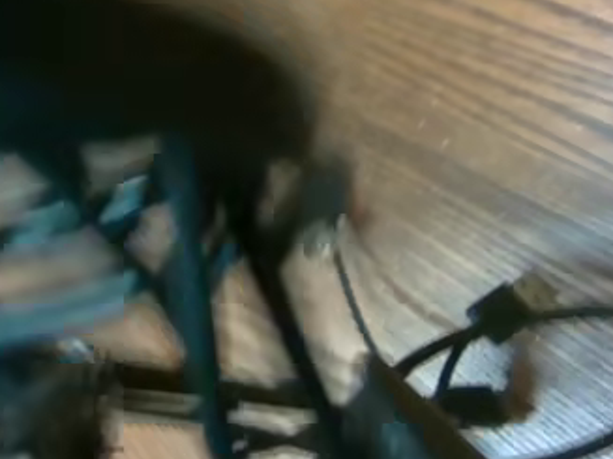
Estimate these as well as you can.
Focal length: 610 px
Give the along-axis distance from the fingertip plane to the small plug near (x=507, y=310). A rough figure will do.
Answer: 11 centimetres
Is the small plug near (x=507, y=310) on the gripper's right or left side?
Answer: Right
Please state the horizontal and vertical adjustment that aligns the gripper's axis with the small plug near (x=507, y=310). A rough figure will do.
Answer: Right 10 centimetres and down 7 centimetres
